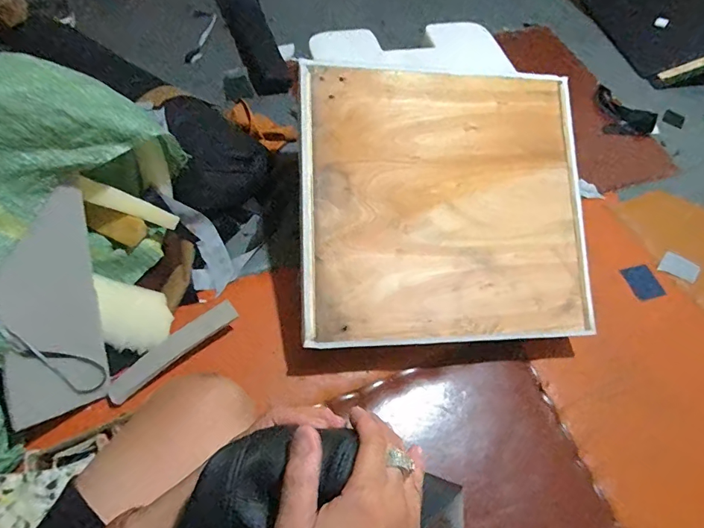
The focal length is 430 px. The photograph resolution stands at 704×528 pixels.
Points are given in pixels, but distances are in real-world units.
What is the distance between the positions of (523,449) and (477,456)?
0.274 feet

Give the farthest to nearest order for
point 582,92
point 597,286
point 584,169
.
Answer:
1. point 582,92
2. point 584,169
3. point 597,286

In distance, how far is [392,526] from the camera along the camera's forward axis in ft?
0.944

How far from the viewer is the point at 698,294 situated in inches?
38.21

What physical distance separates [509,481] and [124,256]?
0.764 metres

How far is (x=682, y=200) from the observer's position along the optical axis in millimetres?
1106

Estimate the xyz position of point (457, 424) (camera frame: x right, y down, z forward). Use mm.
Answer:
(188, 284, 773)

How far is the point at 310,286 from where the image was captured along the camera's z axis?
2.440 ft

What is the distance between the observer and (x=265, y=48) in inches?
48.71

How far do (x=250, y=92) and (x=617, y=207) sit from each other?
102.0 centimetres

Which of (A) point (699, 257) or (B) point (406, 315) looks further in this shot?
(A) point (699, 257)

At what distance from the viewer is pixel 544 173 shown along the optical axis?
2.717 ft

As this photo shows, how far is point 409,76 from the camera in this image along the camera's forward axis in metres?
0.840

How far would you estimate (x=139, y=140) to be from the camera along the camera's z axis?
68.1 centimetres

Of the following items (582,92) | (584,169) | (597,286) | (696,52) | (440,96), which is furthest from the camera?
(696,52)

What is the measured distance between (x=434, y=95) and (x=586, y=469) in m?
0.729

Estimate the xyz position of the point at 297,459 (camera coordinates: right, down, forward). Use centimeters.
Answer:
(-3.7, 13.3, 30.2)

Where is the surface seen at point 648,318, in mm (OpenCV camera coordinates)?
(655, 119, 945)

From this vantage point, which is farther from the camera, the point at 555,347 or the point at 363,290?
the point at 555,347

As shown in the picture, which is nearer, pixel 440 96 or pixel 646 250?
pixel 440 96

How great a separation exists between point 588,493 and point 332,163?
0.711 m

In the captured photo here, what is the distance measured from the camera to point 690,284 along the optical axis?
3.232 ft

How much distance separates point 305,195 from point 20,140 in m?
0.405
